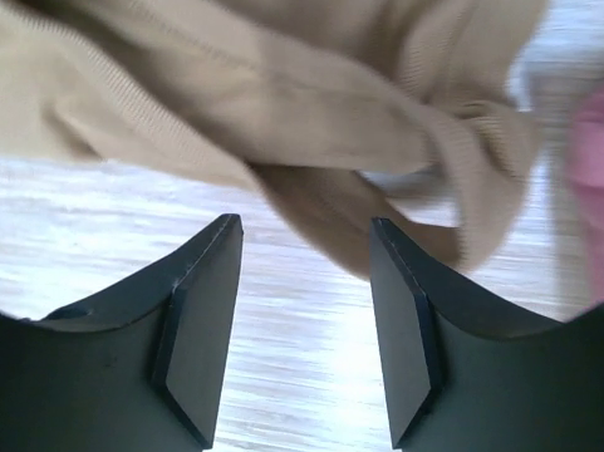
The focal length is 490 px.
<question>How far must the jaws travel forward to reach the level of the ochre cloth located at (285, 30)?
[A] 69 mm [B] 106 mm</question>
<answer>[A]</answer>
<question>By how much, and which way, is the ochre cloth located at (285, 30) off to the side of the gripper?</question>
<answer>left: 7 mm</answer>
